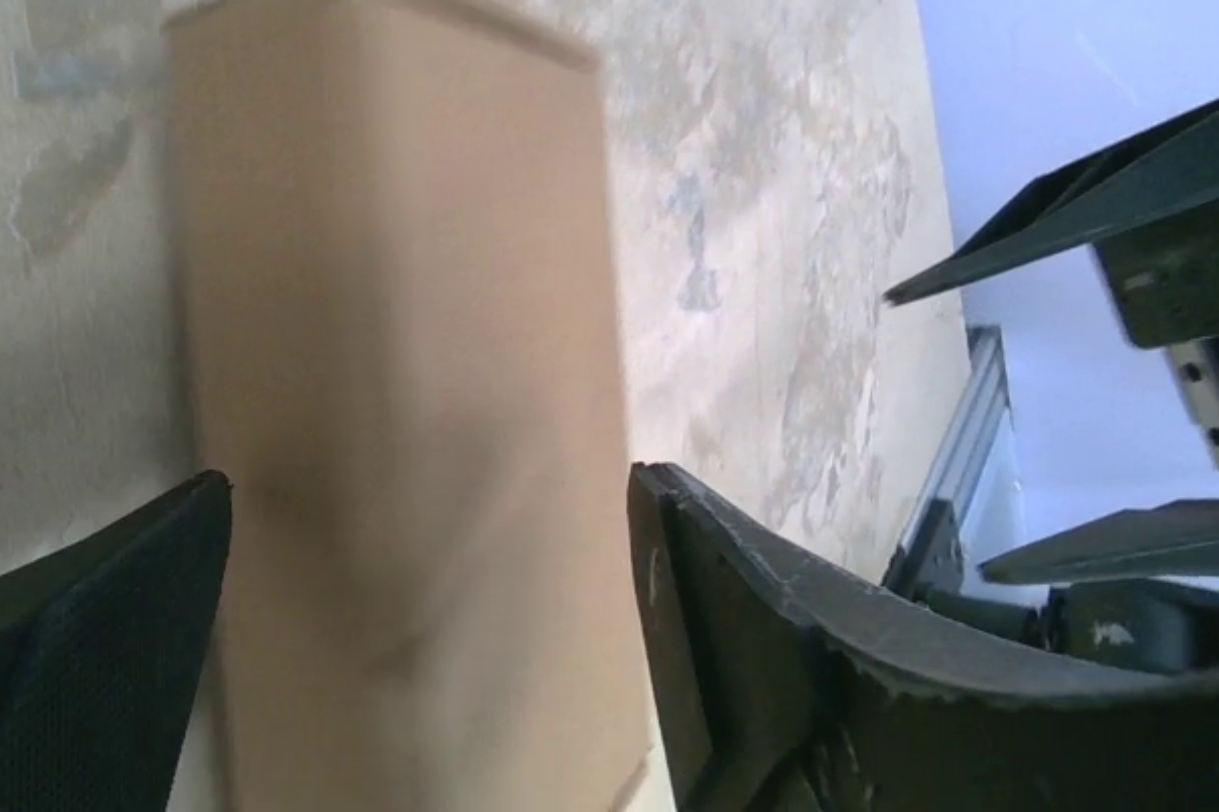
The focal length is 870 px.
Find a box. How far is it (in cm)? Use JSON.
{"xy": [405, 349], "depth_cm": 14.4}
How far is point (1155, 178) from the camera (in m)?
0.21
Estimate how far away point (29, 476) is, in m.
0.16
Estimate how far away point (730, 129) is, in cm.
36.4
